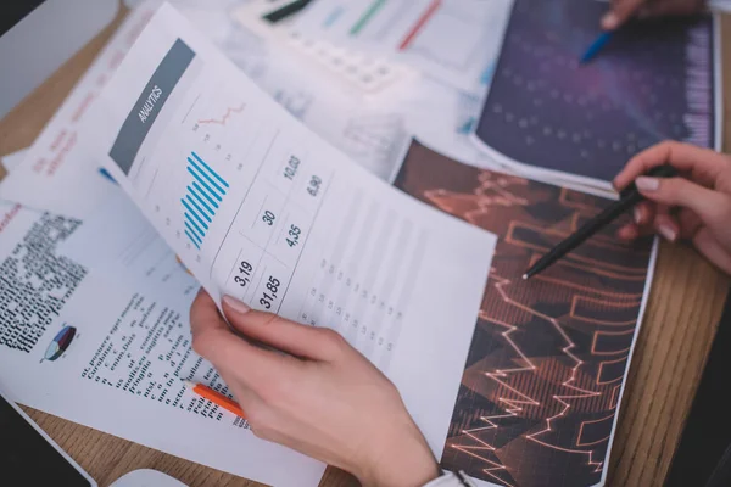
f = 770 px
Edge to edge, the black pen located at (597,222) spans 0.3 inches.
From where the picture was taken, the black pen located at (597,222) is about 18.7 inches away.
